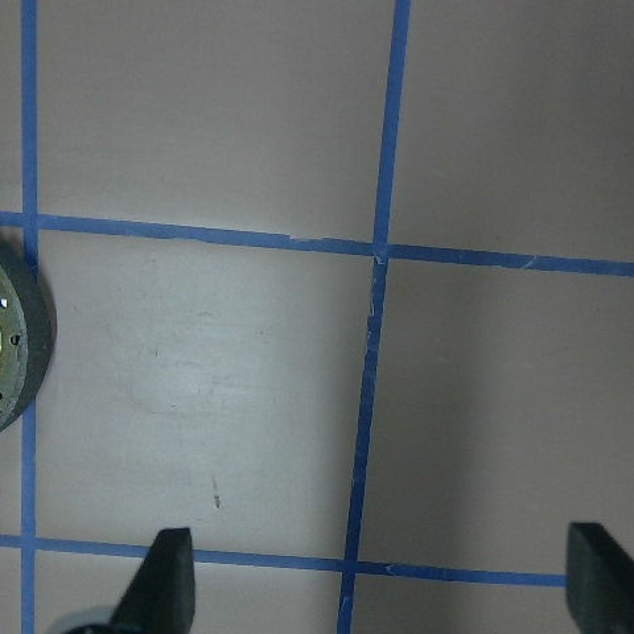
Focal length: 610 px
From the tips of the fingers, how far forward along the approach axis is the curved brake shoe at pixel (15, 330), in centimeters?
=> approximately 25.0 cm
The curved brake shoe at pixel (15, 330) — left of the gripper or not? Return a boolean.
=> true
